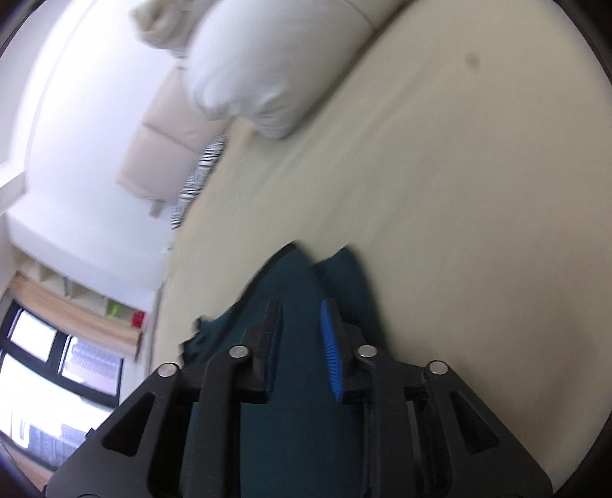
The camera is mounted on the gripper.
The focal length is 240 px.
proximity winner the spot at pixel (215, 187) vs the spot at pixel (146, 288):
the spot at pixel (215, 187)
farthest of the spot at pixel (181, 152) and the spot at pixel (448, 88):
the spot at pixel (181, 152)
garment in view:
1
